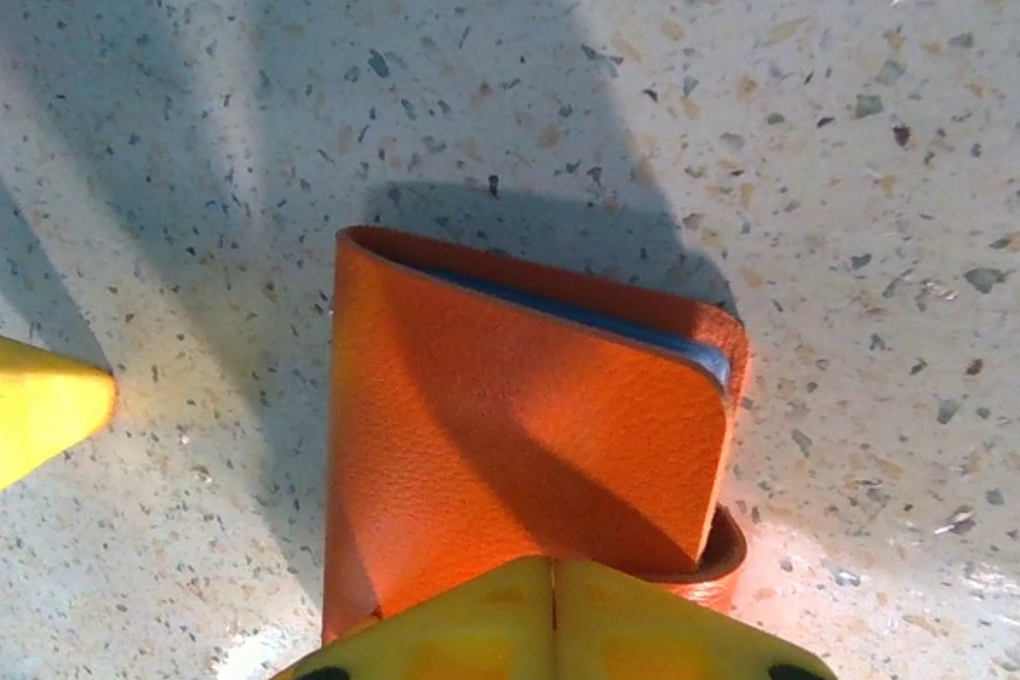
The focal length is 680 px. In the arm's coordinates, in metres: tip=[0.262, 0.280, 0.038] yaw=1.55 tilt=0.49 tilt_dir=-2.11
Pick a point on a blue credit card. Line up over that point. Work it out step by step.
Blue credit card: at (704, 355)
Going straight down, the gripper lands at: (589, 552)
Offset right in the image ≈ 0.014 m
Offset up in the image ≈ 0.030 m
Image right, in the arm's axes = (cos(yaw), sin(yaw)) = (cos(1.55), sin(1.55)) = (0.021, 1.000)
Image up, in the arm's axes = (-sin(yaw), cos(yaw)) = (-1.000, 0.021)
Move = offset right × image right + offset up × image up = 0.014 × (0.021, 1.000) + 0.030 × (-1.000, 0.021) = (-0.030, 0.015) m
Target = tip + move = (0.262, 0.280) + (-0.030, 0.015) = (0.232, 0.295) m
Distance to move = √((-0.030)² + 0.015²) = 0.034 m
Lined up before the move (within 0.02 m)? 0.034 ≥ 0.02, so no
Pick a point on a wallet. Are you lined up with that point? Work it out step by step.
Wallet: at (527, 407)
Going straight down, the gripper lands at: (589, 552)
Offset right in the image ≈ -0.008 m
Offset up in the image ≈ 0.023 m
Image right, in the arm's axes = (cos(yaw), sin(yaw)) = (cos(1.55), sin(1.55)) = (0.021, 1.000)
Image up, in the arm's axes = (-sin(yaw), cos(yaw)) = (-1.000, 0.021)
Move = offset right × image right + offset up × image up = -0.008 × (0.021, 1.000) + 0.023 × (-1.000, 0.021) = (-0.023, -0.008) m
Target = tip + move = (0.262, 0.280) + (-0.023, -0.008) = (0.239, 0.272) m
Distance to move = √((-0.023)² + (-0.008)²) = 0.024 m
Lined up (within 0.02 m)? 0.024 ≥ 0.02, so no
